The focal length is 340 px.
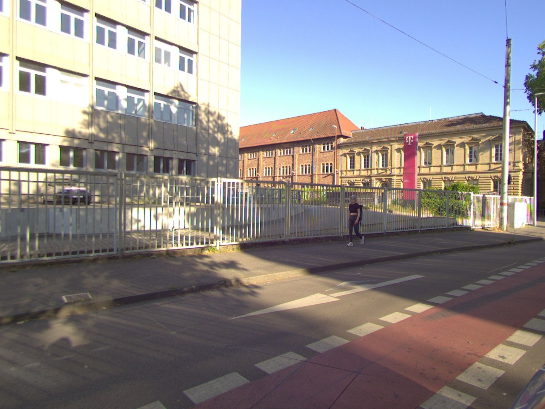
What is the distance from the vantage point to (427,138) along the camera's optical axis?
44.6m

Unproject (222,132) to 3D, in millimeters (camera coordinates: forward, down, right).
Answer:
(34400, -7073, -5072)

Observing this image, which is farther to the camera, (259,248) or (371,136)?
(371,136)

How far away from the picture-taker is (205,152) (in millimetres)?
32978

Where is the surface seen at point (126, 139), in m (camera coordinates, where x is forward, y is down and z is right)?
(27.45, -5.02, -11.76)

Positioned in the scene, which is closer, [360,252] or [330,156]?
[360,252]

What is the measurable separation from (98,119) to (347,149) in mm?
36961

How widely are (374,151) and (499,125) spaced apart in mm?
15990

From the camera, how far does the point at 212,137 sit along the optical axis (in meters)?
33.4

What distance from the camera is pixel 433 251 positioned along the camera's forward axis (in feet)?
35.7

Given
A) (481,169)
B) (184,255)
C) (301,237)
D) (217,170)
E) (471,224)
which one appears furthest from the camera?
(481,169)

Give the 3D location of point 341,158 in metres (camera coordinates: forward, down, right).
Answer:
(54.18, -7.13, 11.11)

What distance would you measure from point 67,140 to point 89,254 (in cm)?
2090

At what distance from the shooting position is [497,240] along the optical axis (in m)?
13.8

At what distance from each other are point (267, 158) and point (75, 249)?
57.7 meters

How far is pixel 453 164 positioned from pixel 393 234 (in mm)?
34284

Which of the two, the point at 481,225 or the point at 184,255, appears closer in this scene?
the point at 184,255

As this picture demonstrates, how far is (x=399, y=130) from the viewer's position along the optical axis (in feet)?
161

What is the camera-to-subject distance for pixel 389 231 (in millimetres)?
13760

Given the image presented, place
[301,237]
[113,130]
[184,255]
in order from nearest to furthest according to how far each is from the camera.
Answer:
[184,255], [301,237], [113,130]

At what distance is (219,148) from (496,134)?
105ft

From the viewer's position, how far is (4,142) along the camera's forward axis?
22.2 meters

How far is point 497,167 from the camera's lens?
128 ft
